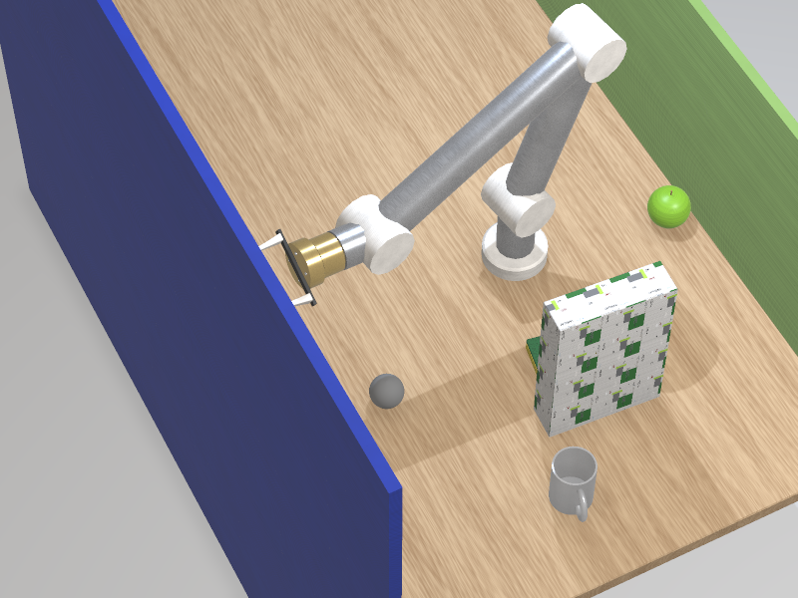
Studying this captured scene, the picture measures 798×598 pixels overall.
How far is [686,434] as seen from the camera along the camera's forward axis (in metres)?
3.787

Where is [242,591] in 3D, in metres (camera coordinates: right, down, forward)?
(-0.286, 0.537, 4.355)

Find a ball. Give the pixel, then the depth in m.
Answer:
(386, 391), 3.770 m

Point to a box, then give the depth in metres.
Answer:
[603,348], 3.631 metres

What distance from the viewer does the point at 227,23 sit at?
14.072 ft

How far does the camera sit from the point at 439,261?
13.066 ft

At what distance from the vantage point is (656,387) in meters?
3.798

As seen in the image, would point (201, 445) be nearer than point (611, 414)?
No

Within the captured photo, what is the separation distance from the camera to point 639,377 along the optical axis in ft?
12.301

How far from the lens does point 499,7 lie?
4.314 meters

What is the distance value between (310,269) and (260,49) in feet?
2.719

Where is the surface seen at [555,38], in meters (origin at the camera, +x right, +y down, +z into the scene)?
(0.240, -0.401, 3.647)

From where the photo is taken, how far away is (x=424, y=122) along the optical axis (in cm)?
415.7

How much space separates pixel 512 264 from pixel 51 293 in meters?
1.195

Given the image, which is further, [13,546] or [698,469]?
[13,546]

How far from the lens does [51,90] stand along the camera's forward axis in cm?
420.5

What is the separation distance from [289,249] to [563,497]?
57.4 cm

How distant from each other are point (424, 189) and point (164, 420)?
41.47 inches

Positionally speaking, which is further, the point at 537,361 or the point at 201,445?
the point at 201,445
